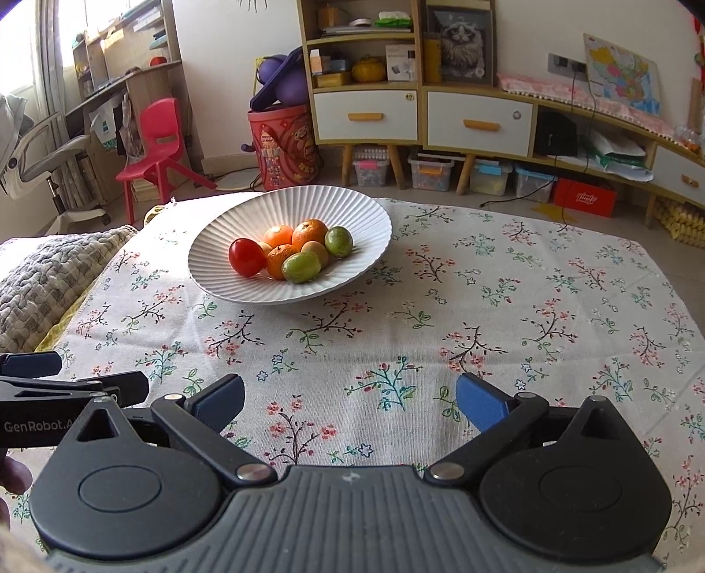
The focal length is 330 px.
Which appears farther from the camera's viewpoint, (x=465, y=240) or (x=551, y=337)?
(x=465, y=240)

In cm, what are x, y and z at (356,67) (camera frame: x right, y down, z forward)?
(2.4, -85.2, 98.7)

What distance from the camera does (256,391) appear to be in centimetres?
23.5

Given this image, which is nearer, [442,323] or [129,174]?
[442,323]

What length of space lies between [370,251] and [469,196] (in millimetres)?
992

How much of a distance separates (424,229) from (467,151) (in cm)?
81.4

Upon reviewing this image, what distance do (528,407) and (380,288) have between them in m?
0.234

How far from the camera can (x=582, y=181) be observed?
0.966m

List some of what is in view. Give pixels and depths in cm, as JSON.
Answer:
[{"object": "shiny red tomato", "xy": [246, 257], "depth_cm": 29.6}, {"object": "white ribbed bowl", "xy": [370, 211], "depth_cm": 34.7}, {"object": "flowered tablecloth", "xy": [440, 318], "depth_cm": 27.5}]

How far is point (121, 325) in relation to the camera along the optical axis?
0.291 meters

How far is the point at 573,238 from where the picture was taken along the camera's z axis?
0.363m

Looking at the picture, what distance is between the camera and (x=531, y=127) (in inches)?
33.75

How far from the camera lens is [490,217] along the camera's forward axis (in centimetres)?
40.1

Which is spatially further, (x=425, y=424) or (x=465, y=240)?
(x=465, y=240)

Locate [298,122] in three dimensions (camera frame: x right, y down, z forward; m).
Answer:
(-0.197, -0.672, 1.104)

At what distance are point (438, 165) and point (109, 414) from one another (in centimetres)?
121.6

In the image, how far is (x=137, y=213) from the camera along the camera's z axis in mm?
1327

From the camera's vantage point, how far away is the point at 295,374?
24.4 cm
